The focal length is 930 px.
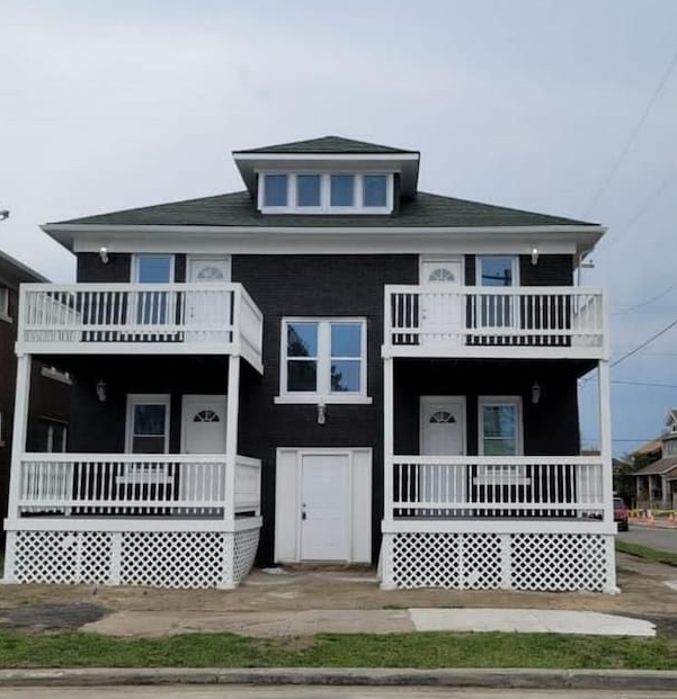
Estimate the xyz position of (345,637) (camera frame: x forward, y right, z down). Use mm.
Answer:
(10130, 73, 3140)

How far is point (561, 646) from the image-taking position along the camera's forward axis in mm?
9765

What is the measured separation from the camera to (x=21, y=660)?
8.92 m

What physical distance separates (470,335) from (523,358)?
1.13 meters

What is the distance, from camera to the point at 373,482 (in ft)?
60.1

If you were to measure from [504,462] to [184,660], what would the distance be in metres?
8.02

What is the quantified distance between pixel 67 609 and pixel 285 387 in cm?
718

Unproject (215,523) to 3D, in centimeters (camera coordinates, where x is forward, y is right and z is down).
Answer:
(1531, -202, 288)

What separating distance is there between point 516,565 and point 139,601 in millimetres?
6136

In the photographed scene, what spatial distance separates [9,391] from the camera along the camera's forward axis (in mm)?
22522

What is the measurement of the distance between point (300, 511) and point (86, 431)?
181 inches

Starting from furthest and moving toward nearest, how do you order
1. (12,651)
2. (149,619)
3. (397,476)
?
(397,476) → (149,619) → (12,651)

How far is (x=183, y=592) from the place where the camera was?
14.6 m

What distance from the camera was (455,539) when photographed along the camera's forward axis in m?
15.4

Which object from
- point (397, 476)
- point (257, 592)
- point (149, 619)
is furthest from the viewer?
point (397, 476)

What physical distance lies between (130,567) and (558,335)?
8.29m

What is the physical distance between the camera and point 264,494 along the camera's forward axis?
18.4 meters

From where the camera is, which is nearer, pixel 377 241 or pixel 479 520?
pixel 479 520

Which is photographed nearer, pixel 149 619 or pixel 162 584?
pixel 149 619

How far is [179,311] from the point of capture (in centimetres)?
1805

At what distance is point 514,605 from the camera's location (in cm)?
1337

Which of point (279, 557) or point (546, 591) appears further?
point (279, 557)

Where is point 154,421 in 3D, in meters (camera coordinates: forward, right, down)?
(18.76, -3.71, 1.46)
